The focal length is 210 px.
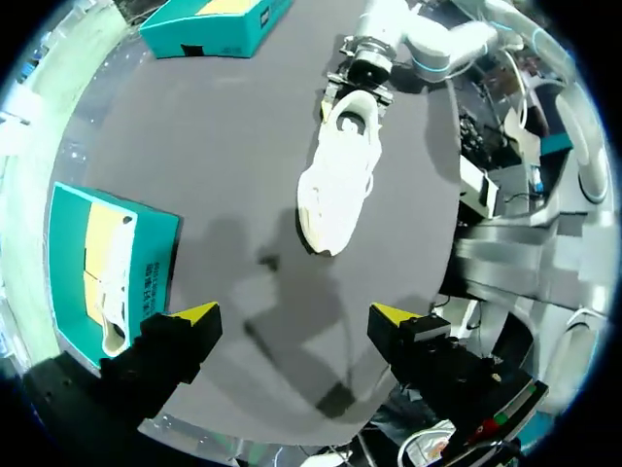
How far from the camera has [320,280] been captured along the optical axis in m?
0.386

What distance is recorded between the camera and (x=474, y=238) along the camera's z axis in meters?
0.605

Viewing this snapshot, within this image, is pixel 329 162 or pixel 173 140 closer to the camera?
pixel 329 162

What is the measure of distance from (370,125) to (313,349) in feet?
1.486

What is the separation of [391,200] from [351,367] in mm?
392

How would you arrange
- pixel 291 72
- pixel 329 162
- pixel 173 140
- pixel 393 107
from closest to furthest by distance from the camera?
pixel 329 162
pixel 173 140
pixel 291 72
pixel 393 107

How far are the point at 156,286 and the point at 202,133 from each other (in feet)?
1.000

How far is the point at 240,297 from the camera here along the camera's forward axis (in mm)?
366

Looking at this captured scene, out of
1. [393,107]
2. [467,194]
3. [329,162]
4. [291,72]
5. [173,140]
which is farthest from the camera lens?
[467,194]

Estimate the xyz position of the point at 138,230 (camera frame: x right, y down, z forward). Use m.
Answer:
(-0.225, -0.004, 0.213)

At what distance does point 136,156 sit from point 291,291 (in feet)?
1.466

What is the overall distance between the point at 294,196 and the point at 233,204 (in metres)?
0.114

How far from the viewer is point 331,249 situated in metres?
0.325

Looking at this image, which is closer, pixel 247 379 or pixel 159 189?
pixel 159 189

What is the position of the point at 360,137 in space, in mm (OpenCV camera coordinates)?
(88, -149, 291)

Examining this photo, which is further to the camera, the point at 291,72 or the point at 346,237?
the point at 291,72

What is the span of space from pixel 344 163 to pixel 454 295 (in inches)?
32.49

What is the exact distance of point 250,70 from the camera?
1.136 ft

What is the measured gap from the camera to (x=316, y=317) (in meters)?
0.388

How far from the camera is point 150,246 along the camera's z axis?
0.253 metres

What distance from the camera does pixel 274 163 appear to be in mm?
366

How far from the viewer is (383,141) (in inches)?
15.61

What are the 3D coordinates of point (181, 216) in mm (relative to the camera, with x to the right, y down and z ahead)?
(-235, -31, 343)
